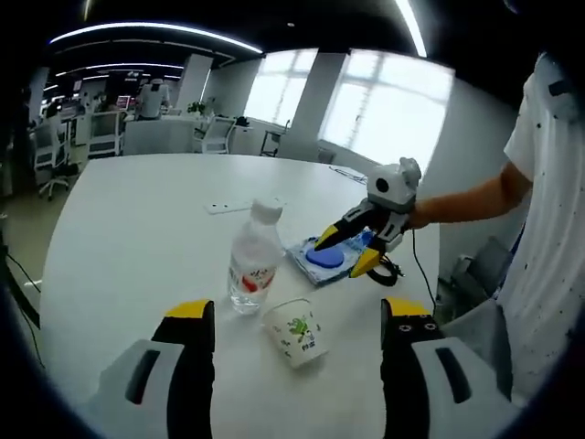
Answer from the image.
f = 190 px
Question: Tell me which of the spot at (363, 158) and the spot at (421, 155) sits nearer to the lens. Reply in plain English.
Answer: Comparing how far the spot at (363, 158) and the spot at (421, 155) are from the camera, the nearer is the spot at (421, 155).

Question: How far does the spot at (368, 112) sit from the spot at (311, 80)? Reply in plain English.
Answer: The distance separating the spot at (311, 80) and the spot at (368, 112) is roughly 1.3 m.

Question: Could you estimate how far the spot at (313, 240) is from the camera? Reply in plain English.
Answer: The z-distance from the camera to the spot at (313, 240) is 0.5 m.

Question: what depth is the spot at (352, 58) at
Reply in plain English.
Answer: Measured from the camera, the spot at (352, 58) is 2.3 m away.

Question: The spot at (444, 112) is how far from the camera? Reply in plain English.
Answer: Seen from the camera, the spot at (444, 112) lies at a depth of 1.6 m.

